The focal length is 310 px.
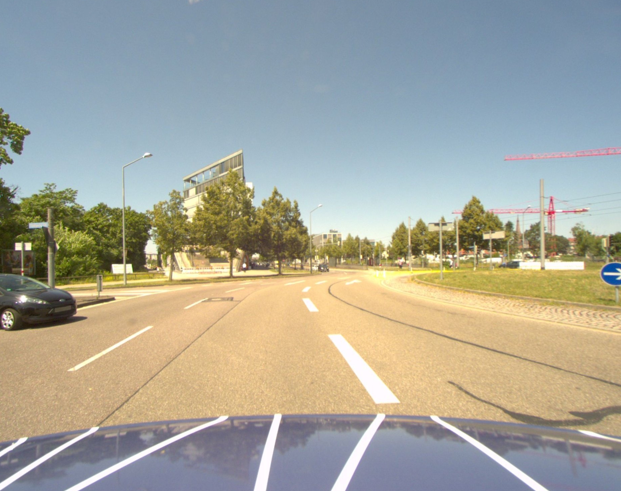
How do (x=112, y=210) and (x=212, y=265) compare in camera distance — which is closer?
(x=212, y=265)

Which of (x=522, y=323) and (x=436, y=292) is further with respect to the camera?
(x=436, y=292)

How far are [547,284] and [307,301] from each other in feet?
35.0

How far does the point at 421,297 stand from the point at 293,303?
5.01 m

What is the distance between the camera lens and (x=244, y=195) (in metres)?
35.2

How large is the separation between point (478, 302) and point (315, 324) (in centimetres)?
621

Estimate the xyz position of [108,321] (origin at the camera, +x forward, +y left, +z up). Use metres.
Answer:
(8.50, 6.15, -2.27)

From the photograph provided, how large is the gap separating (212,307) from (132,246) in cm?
7307

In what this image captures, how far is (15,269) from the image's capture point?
2758 cm

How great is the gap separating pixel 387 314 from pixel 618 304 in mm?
5915

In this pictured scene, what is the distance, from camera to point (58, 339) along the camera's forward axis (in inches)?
254

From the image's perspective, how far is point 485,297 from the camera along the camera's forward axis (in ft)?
37.1

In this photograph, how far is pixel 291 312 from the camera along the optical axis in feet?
32.0

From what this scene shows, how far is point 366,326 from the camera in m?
7.60

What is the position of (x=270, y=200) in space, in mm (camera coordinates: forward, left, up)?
(44132, 6033, 6527)

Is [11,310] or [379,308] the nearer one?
[11,310]

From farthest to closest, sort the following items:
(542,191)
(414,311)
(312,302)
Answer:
(542,191), (312,302), (414,311)

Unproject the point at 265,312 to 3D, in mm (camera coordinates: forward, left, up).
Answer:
(9703, 1510, -2157)

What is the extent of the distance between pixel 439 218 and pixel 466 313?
74.7 metres

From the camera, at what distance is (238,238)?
33.1 m

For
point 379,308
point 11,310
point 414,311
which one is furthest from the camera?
point 379,308

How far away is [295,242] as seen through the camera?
4357cm

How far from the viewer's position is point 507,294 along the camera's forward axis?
461 inches
